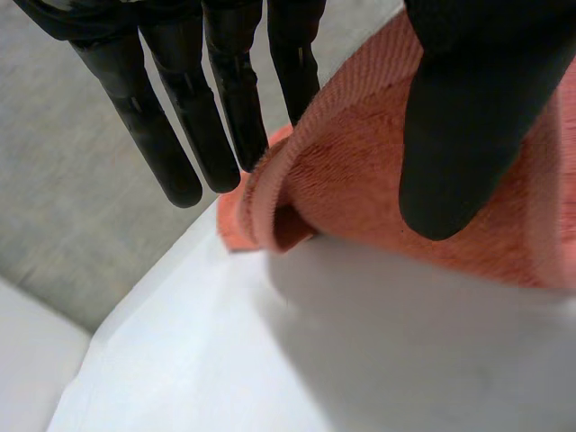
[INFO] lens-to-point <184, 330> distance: 12 inches
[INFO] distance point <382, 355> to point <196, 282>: 10 inches
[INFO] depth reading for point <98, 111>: 22 inches
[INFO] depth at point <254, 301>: 10 inches
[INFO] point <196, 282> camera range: 14 inches
